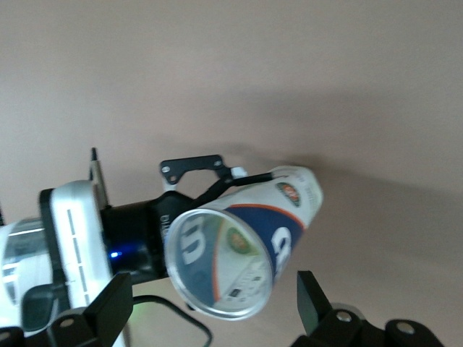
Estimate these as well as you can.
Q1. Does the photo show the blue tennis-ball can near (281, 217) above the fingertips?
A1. yes

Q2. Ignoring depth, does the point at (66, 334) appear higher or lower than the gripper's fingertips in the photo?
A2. lower

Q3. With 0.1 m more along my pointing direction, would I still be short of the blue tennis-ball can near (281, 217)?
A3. no

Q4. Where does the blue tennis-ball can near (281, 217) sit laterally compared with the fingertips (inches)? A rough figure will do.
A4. 2 in to the right

